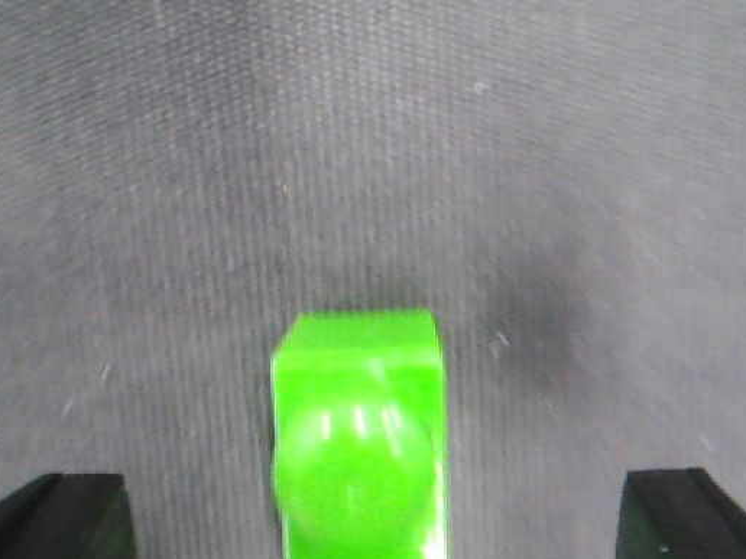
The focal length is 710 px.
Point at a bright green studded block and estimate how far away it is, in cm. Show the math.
Location: (360, 506)
Edges: (277, 505), (446, 501)
Span in pixels = √((446 − 277)² + (505 − 501)²) = 169 px
Real span ≈ 2.9 cm
Distance from the camera = focal length × real span ÷ span in pixels = 710 × 2.9 ÷ 169 = 12.2 cm
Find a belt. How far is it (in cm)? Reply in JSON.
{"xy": [356, 174], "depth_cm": 14.3}
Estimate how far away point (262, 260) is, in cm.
15.0
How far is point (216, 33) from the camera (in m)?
0.139
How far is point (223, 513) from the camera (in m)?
0.165
